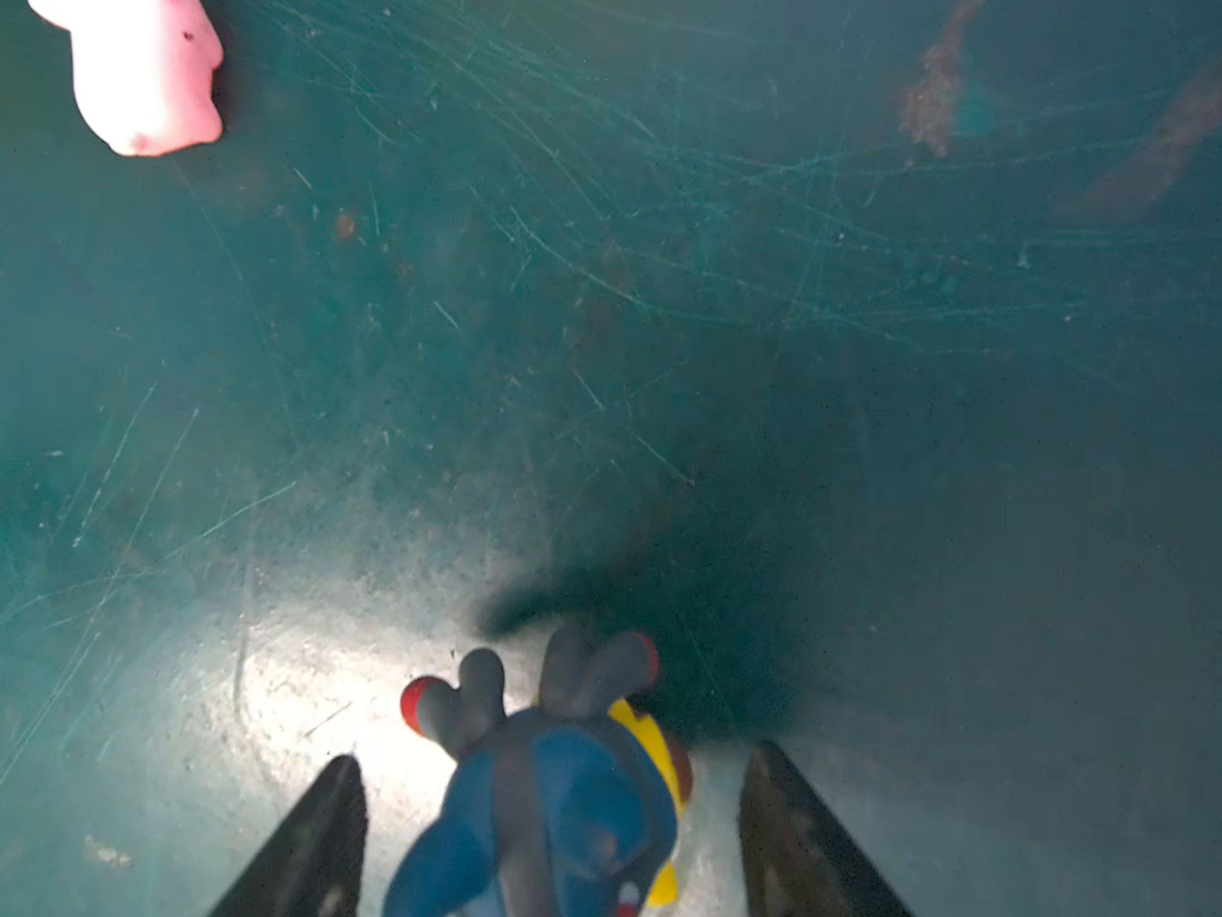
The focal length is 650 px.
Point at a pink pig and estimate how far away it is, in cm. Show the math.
Pixel: (143, 38)
Endpoints: (75, 88), (210, 23)
Size in the image = sqrt((210 - 75)**2 + (88 - 23)**2) = 150 px
True size ~ 3.5 cm
Distance = focal length * true size / size in the image = 650 * 3.5 / 150 = 15.2 cm
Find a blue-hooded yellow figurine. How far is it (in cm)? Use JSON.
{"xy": [542, 853], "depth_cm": 8.6}
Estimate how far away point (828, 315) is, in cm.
14.0
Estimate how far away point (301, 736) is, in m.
0.159
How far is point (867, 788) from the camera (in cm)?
13.4
